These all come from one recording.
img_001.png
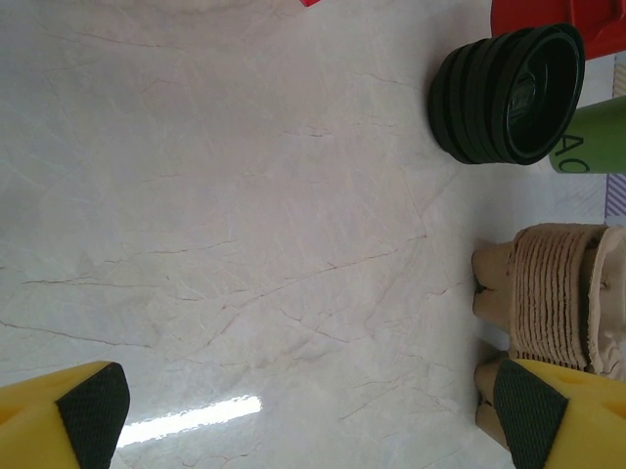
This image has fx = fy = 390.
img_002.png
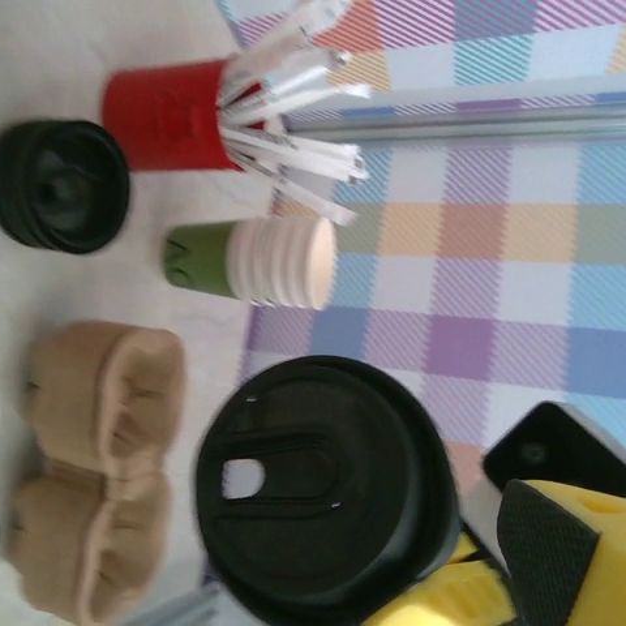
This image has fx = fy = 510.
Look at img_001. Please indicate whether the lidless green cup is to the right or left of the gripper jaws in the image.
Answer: right
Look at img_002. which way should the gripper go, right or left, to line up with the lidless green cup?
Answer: left
